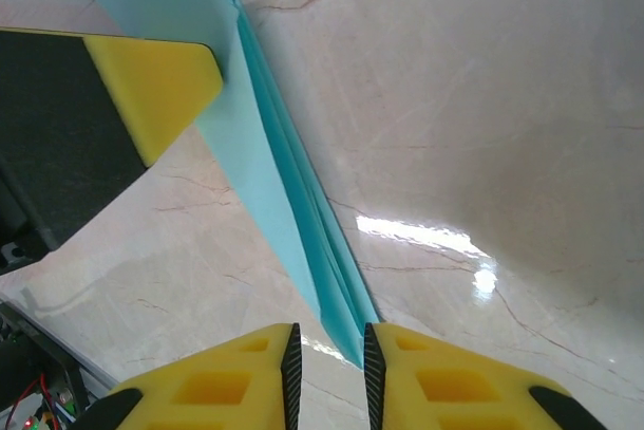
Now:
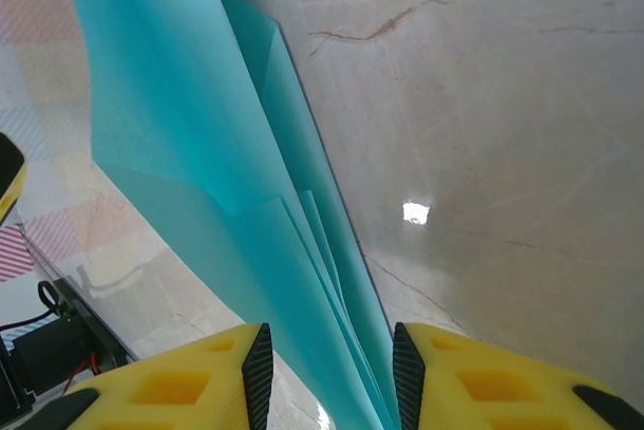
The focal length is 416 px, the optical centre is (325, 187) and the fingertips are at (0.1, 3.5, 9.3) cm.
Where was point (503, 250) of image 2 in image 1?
[407, 155]
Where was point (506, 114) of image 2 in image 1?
[399, 50]
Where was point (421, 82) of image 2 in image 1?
[341, 36]
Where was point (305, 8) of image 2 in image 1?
out of view
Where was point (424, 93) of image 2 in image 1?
[344, 43]
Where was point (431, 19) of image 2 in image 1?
out of view
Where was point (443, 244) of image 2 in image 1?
[367, 161]
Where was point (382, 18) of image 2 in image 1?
out of view
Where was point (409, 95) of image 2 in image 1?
[333, 47]
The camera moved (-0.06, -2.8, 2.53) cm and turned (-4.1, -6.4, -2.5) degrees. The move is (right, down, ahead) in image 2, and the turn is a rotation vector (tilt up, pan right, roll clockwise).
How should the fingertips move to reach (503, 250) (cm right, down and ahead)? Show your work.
Match in image 1: (407, 155)
Lens distortion: small
Without the rotation = (407, 155) rotated by (4.1, 6.4, 2.5) degrees = (459, 128)
Parallax in y = 128 − 250 = -122 px
Pixels from centre = 128 − 187 = -59 px
Depth = (focal length × move down − pixels from centre × move ahead) ÷ parallax = (416 × (-2.8) − (-59) × 2.53) ÷ (-122) = (-1164.8 − (-149.27)) ÷ (-122) = -1015.53 ÷ (-122) = 8.3 cm
Right of the camera = (x − centre x) × depth ÷ focal length = (503 − 325) × 8.3 ÷ 416 = 3.6 cm
Down from the camera = (y − centre y) × depth ÷ focal length = (250 − 187) × 8.3 ÷ 416 = 1.3 cm
From the fingertips = (right, down, depth) − fingertips = (3.6, 1.3, 8.3) − (0.1, 3.5, 9.3) = (3.5, -2.2, -1.0) cm
Between the fingers? no
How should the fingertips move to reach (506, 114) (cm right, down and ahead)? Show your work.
Match in image 1: (399, 50)
Lens distortion: small
Without the rotation = (399, 50) rotated by (4.1, 6.4, 2.5) degrees = (458, 16)
Parallax in y = 16 − 114 = -98 px
Pixels from centre = 16 − 187 = -171 px
Depth = (focal length × move down − pixels from centre × move ahead) ÷ parallax = (416 × (-2.8) − (-171) × 2.53) ÷ (-98) = (-1164.8 − (-432.63)) ÷ (-98) = -732.17 ÷ (-98) = 7.5 cm
Right of the camera = (x − centre x) × depth ÷ focal length = (506 − 325) × 7.5 ÷ 416 = 3.3 cm
Down from the camera = (y − centre y) × depth ÷ focal length = (114 − 187) × 7.5 ÷ 416 = -1.3 cm
From the fingertips = (right, down, depth) − fingertips = (3.3, -1.3, 7.5) − (0.1, 3.5, 9.3) = (3.2, -4.8, -1.8) cm
Between the fingers? no
